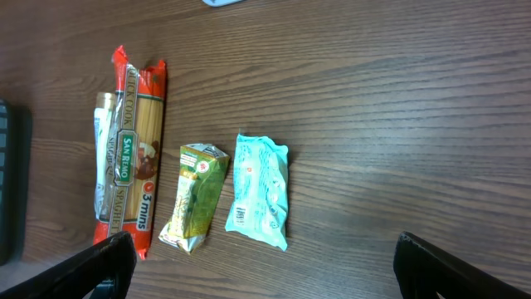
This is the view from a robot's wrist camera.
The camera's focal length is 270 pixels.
If I push the pasta pack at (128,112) from its left side, will it move toward the centre or away from the centre of the photo?
toward the centre

Which object has less sideways clearance from the picture's left border, the teal packet at (259,208) or the pasta pack?
the pasta pack

Using top-left origin pixel coordinates, which of the pasta pack or the teal packet at (259,208) has the maximum vertical coordinate?
the teal packet

